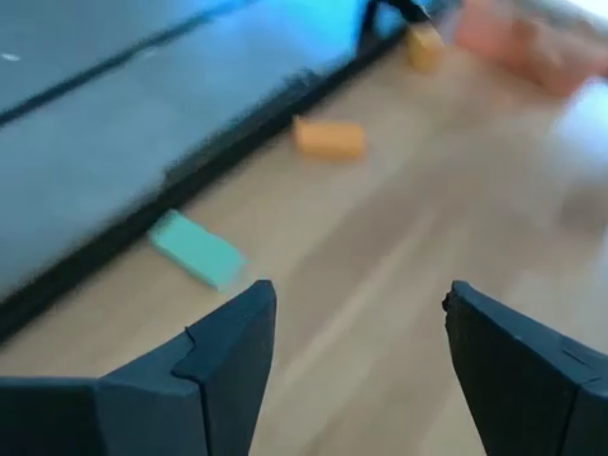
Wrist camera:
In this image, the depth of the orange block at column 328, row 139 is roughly 38 cm.
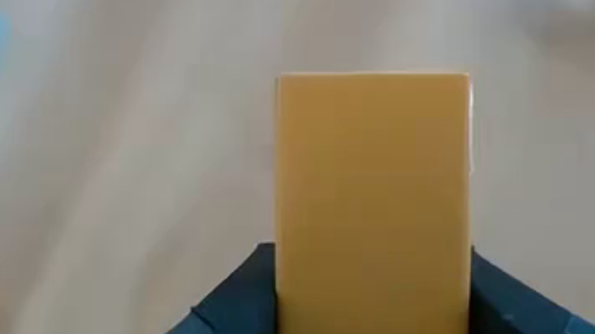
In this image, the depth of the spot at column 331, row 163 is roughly 8 cm.
